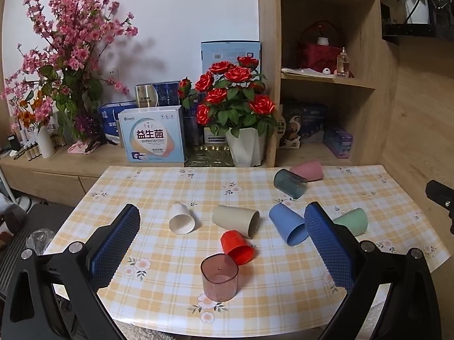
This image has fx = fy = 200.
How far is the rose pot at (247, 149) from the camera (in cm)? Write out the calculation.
Real size: about 13.5 cm
Edges: (230, 150), (264, 144)
Size in pixels = sqrt((264 - 230)^2 + (150 - 144)^2) = 35 px
Distance from the camera = focal length * real size / size in pixels = 200 * 13.5 / 35 = 77.1 cm
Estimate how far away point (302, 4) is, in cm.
77.3
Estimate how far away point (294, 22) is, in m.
0.817
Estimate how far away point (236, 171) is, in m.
0.763
